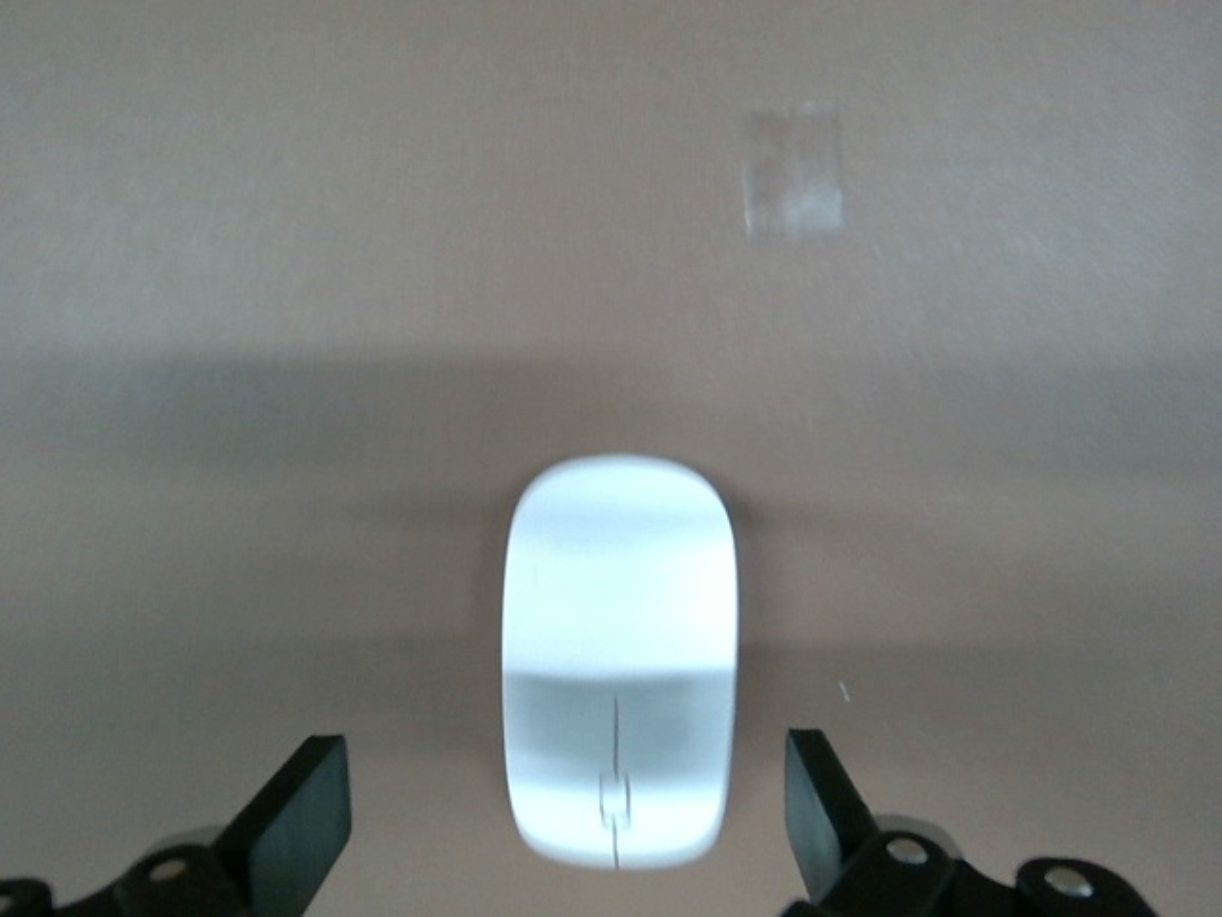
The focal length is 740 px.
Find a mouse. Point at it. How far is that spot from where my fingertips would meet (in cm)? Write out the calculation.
Where the fingertips would meet: pixel (570, 746), depth ≈ 16.4 cm
Mouse: pixel (621, 568), depth ≈ 18.8 cm
Forward = object depth - fingertip depth = 18.8 - 16.4 = 2.4 cm
Right of the fingertips ≈ 1.1 cm
Down from the fingertips ≈ -3.7 cm
Distance = √(forward² + right² + down²) = √(2.4² + 1.1² + (-3.7)²) = 4.5 cm
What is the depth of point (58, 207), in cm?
18.1
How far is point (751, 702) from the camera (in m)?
0.200
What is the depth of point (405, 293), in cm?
18.2
